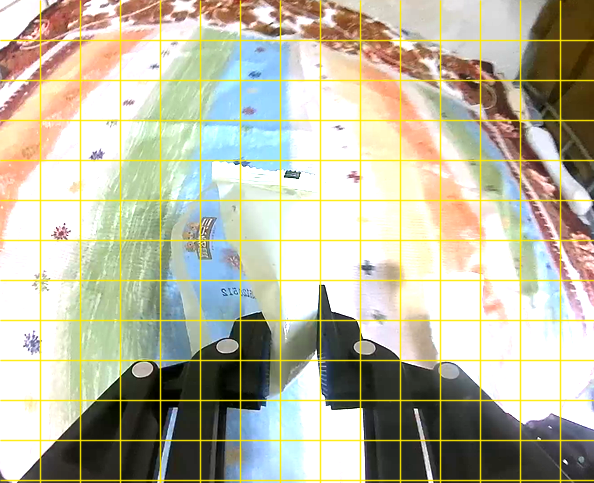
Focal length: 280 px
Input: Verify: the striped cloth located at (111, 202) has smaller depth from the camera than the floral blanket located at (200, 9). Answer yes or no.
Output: Yes.
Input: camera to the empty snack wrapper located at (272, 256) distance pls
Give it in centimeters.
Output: 9.5 centimeters.
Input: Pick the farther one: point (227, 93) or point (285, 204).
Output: Point (227, 93).
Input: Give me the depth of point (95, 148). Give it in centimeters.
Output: 26.7 centimeters.
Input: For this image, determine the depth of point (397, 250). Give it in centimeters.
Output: 30.5 centimeters.
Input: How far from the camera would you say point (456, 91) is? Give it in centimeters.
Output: 73.3 centimeters.
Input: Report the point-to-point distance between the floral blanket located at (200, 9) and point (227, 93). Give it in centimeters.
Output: 50.0 centimeters.
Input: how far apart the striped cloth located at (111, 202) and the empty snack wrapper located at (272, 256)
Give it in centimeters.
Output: 24.2 centimeters.
